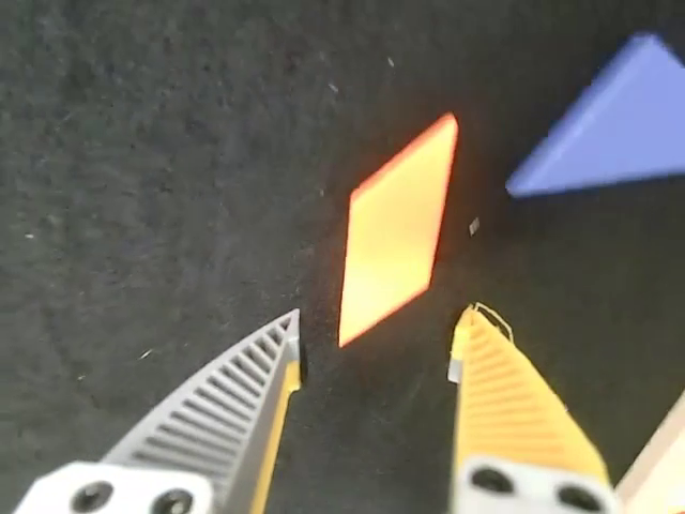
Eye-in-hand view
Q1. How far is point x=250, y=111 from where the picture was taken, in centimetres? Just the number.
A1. 13.3

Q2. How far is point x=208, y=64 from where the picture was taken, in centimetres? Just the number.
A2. 12.8

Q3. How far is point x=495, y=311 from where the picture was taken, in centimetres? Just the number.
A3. 16.2

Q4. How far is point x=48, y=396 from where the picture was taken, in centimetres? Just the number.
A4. 17.8

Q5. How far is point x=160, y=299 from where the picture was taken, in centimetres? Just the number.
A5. 15.9

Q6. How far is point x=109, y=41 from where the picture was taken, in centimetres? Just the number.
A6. 12.5

